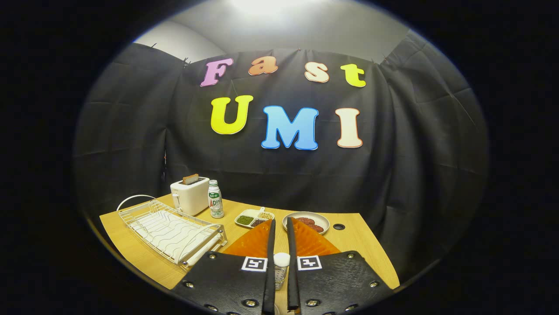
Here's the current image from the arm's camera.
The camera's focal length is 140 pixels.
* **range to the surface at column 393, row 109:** 0.70 m
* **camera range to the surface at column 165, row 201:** 0.58 m
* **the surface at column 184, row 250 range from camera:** 0.28 m
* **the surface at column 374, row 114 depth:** 0.75 m
